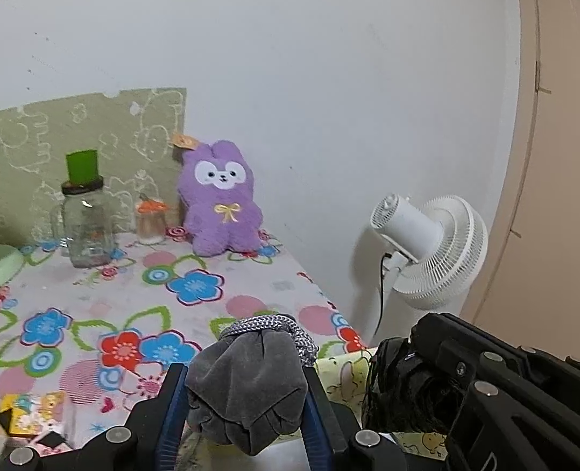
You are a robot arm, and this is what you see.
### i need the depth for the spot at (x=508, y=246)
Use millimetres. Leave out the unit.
980

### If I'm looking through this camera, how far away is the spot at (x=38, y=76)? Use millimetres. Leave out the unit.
416

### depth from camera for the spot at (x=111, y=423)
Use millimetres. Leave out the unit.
226

